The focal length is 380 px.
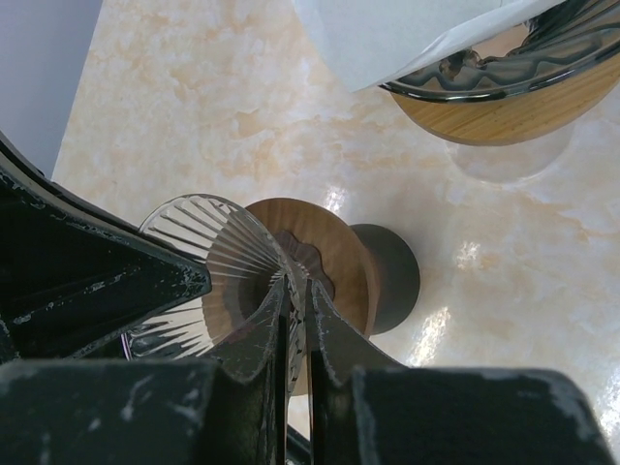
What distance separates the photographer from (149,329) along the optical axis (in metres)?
0.20

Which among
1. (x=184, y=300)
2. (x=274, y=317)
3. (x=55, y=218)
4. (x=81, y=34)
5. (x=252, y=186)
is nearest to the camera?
(x=274, y=317)

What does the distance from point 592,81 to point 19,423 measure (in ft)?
0.57

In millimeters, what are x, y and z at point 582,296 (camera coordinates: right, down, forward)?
(180, 41, 248)

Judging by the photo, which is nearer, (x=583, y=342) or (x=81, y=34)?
(x=583, y=342)

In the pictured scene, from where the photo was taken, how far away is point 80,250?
143mm

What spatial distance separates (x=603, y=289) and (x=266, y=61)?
344 mm

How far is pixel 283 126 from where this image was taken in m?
0.37

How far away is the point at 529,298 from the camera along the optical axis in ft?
0.86

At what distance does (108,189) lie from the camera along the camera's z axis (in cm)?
49.6

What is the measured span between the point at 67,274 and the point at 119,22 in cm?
49.8

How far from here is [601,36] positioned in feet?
0.30

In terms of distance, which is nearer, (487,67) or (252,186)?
(487,67)

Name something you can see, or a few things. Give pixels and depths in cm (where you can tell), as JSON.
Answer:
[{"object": "white paper coffee filter", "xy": [406, 28], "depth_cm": 8.4}, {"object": "separate wood-ringed glass holder", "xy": [504, 96]}]

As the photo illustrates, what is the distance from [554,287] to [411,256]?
0.10 m

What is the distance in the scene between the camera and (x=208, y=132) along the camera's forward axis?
1.362 ft

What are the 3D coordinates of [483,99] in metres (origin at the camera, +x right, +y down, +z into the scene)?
(0.046, -0.036, 0.099)

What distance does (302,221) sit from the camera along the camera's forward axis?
0.614 ft
